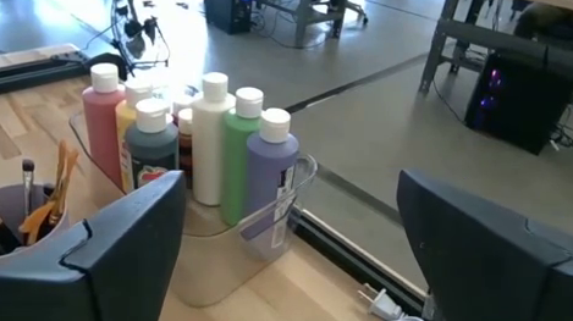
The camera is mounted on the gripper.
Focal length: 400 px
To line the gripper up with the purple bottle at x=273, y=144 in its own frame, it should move 0.3 cm left and 9.0 cm down.
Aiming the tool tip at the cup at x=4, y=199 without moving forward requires 21.3 cm left and 10.7 cm down.
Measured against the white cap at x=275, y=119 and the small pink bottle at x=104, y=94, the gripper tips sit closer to the white cap.
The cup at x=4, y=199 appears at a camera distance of 30.6 cm.
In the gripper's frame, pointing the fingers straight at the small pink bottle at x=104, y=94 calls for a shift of 18.0 cm left and 6.3 cm down.
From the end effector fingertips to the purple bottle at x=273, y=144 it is 25.6 cm.
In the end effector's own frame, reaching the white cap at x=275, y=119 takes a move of 0.1 cm left, 6.7 cm down and 24.3 cm forward.
